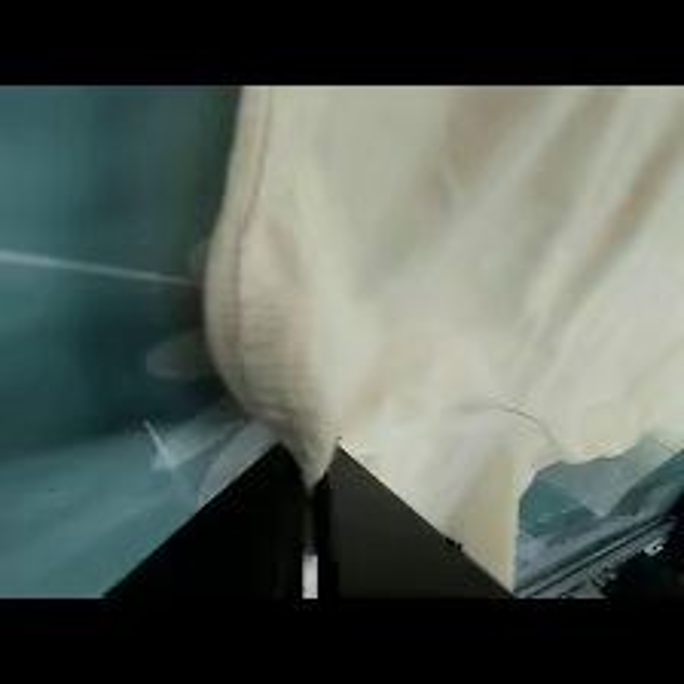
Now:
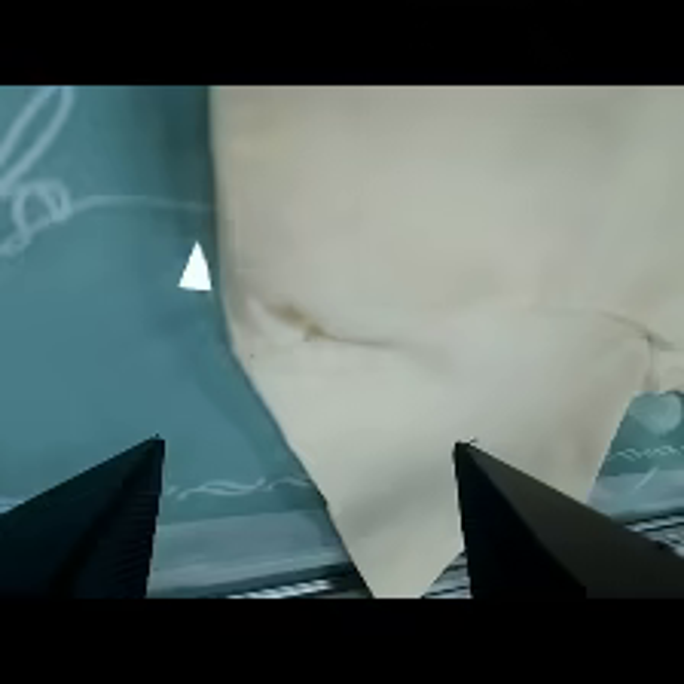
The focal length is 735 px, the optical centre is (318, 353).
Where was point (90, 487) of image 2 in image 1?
on the gripper
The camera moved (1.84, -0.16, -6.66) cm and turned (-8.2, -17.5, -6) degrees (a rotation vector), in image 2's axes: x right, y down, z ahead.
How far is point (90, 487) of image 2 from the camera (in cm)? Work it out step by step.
In image 1: it moves with the camera, so can't triangulate
Estimated depth ≈ 9.2 cm
